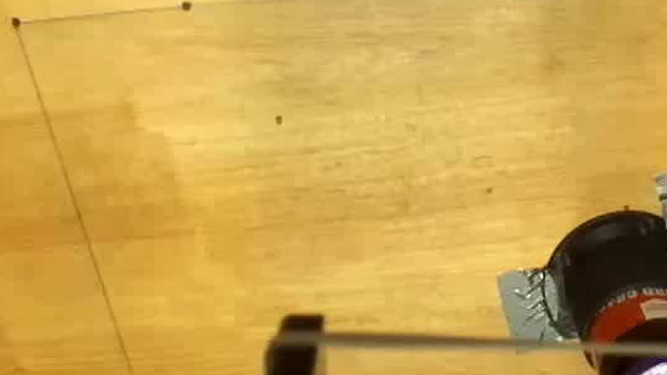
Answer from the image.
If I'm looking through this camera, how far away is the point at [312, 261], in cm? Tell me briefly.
I'd say 63.2 cm.
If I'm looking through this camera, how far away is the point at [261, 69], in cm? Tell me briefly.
I'd say 57.1 cm.
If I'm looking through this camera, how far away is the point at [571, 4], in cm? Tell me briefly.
I'd say 54.2 cm.
